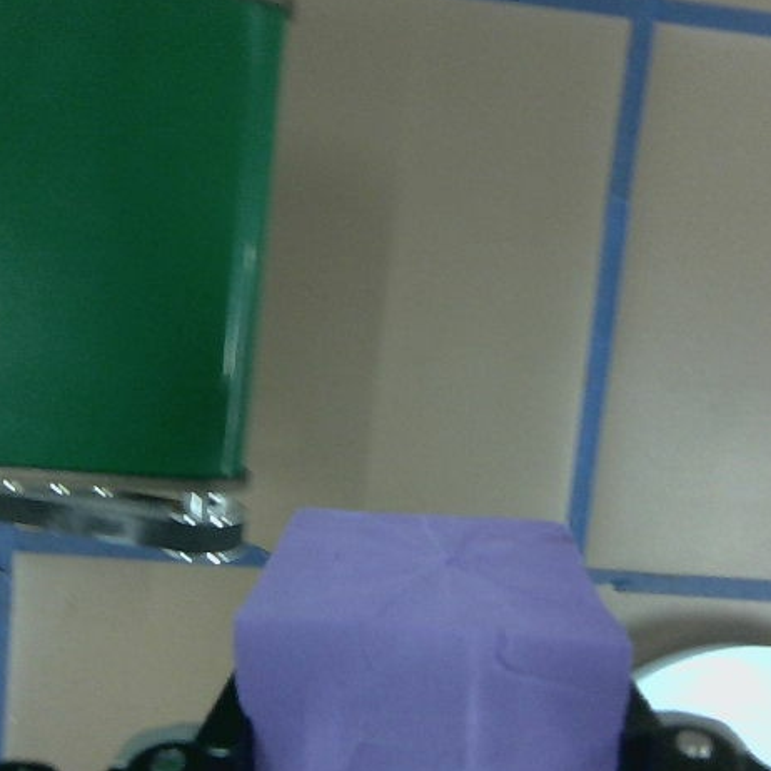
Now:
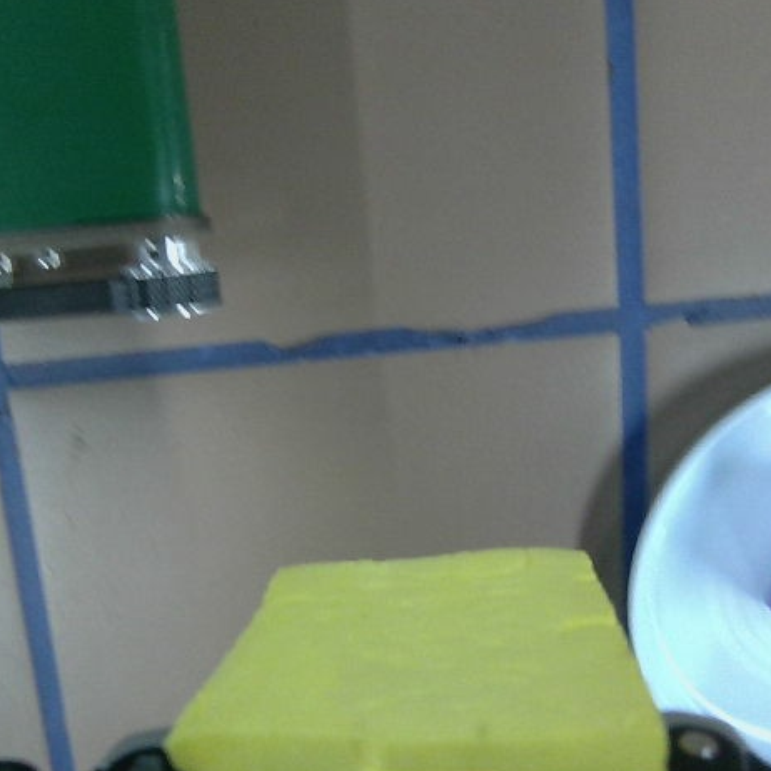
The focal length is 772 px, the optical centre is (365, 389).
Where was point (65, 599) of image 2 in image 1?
[23, 748]
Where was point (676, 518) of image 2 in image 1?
hidden
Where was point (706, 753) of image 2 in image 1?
on the gripper
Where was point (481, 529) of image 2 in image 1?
hidden
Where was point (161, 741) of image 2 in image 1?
on the gripper
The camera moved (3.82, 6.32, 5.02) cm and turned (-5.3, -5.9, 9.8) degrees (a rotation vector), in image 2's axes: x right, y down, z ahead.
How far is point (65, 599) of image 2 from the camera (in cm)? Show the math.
Match in image 1: (23, 748)
Lens distortion: small
With the camera's turn undone = (23, 748) rotated by (5.3, 5.9, -9.8) degrees = (180, 696)
Shift in x = 180 − 65 = 115 px
Pixels from centre = 180 − 365 = -185 px
Depth = (focal length × move right − pixels from centre × move ahead) / shift = (772 × 3.82 − (-185) × 5.02) / 115 = (2949.04 − (-928.7)) / 115 = 3877.74 / 115 = 33.7 cm
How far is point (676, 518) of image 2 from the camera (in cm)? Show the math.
Match in image 1: hidden, so can't triangulate
Estimated depth ≈ 30.2 cm
